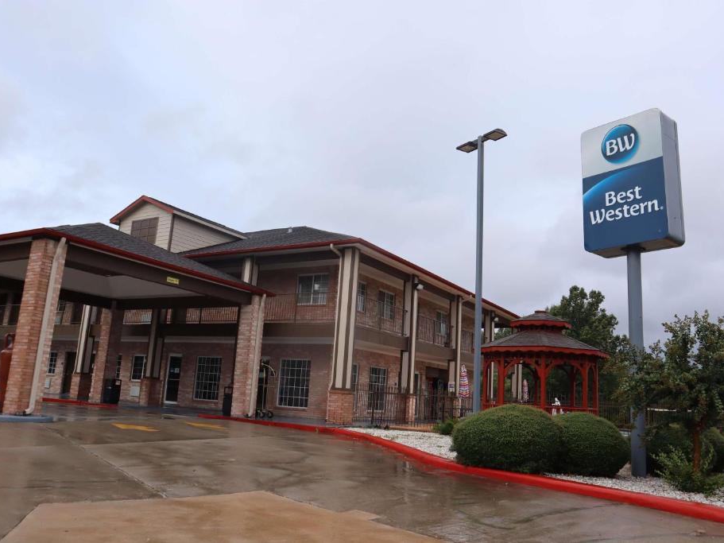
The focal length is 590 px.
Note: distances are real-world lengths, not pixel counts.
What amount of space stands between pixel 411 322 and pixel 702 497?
1682 centimetres

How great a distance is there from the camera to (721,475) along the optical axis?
9.47 m

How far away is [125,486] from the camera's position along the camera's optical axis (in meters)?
7.50

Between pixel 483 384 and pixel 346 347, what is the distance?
5156 mm

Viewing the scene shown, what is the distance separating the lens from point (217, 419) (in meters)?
20.2

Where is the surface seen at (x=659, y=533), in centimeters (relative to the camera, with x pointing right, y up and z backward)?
(326, -287, -643)

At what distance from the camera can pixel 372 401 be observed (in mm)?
22121

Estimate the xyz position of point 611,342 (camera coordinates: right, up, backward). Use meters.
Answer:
(17.44, -4.95, -41.11)

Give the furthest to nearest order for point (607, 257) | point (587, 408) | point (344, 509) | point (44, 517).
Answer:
point (587, 408) > point (607, 257) > point (344, 509) > point (44, 517)

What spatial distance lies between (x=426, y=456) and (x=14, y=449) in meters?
7.51

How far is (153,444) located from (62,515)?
6088mm

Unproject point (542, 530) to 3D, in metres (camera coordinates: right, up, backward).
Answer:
(1.95, -2.80, -6.37)

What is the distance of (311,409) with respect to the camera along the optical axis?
75.4ft

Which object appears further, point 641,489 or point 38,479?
point 641,489

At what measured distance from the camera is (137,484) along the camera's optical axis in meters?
7.71

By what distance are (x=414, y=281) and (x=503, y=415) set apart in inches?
605

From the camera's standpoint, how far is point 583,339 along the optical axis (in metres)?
41.0

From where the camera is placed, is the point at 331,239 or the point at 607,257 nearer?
the point at 607,257

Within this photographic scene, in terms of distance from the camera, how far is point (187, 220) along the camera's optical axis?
27.5 metres

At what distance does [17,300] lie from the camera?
122 ft

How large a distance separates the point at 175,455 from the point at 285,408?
13.4 m

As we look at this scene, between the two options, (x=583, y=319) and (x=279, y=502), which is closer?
(x=279, y=502)

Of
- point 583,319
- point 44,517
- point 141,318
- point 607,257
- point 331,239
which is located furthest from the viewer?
point 583,319
